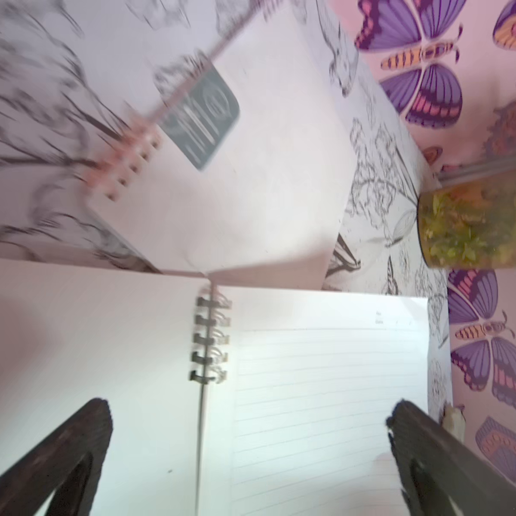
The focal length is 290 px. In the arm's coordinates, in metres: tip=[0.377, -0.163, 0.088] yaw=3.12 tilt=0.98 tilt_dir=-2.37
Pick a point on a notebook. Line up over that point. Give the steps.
Notebook: at (224, 194)
Spot straight below the gripper: (145, 378)
Gap right in the image ≈ 0.041 m
Gap up in the image ≈ 0.100 m
Image right, in the arm's axes = (cos(yaw), sin(yaw)) = (cos(3.12), sin(3.12)) = (-1.000, 0.022)
Image up, in the arm's axes = (-sin(yaw), cos(yaw)) = (-0.022, -1.000)
Move = gap right · image right + gap up · image up = 0.041 · (-1.000, 0.022) + 0.100 · (-0.022, -1.000) = (-0.043, -0.099) m
Goal = tip + move = (0.377, -0.163) + (-0.043, -0.099) = (0.334, -0.262) m
Length of the move = √((-0.043)² + (-0.099)²) = 0.108 m
Already lined up (within 0.02 m)? 0.108 ≥ 0.02, so no
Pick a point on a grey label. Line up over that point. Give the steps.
Grey label: at (198, 122)
Spot straight below the gripper: (145, 378)
Gap right in the image ≈ 0.020 m
Gap up in the image ≈ 0.136 m
Image right, in the arm's axes = (cos(yaw), sin(yaw)) = (cos(3.12), sin(3.12)) = (-1.000, 0.022)
Image up, in the arm's axes = (-sin(yaw), cos(yaw)) = (-0.022, -1.000)
Move = gap right · image right + gap up · image up = 0.020 · (-1.000, 0.022) + 0.136 · (-0.022, -1.000) = (-0.023, -0.136) m
Goal = tip + move = (0.377, -0.163) + (-0.023, -0.136) = (0.354, -0.299) m
Length of the move = √((-0.023)² + (-0.136)²) = 0.138 m
Already lined up (within 0.02 m)? 0.138 ≥ 0.02, so no
